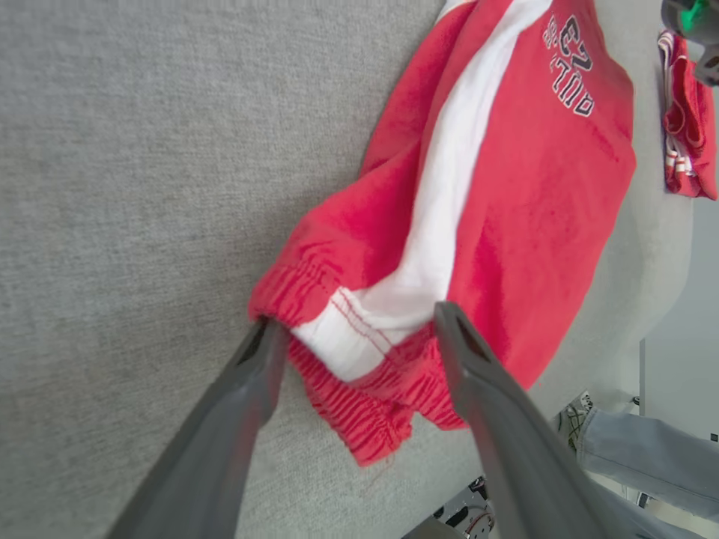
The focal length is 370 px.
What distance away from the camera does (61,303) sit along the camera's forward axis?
4.06 inches

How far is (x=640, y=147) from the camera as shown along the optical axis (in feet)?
1.185

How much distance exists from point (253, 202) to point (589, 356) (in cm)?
31.7

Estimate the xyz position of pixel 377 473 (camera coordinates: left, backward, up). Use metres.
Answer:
(-0.009, -0.176, -0.101)

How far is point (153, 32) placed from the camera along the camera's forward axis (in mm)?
116

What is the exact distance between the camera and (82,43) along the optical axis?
0.106 meters

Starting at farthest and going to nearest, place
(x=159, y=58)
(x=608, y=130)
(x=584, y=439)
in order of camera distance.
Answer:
(x=584, y=439) > (x=608, y=130) > (x=159, y=58)

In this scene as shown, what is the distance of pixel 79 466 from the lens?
10.5cm

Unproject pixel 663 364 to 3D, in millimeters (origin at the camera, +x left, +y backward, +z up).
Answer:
(-1480, -1673, -459)

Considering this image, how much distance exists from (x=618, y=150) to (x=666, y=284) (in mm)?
323

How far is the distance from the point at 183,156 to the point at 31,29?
49 mm

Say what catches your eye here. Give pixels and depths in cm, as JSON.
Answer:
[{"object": "trouser leg", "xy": [702, 468], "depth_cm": 86.5}]

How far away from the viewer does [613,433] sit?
3.590 ft

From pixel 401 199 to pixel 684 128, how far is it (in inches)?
17.38

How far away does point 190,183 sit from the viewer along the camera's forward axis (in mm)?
122

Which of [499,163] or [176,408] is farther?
[499,163]

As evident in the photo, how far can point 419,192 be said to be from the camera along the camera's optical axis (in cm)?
13.1

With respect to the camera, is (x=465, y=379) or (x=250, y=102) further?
(x=250, y=102)
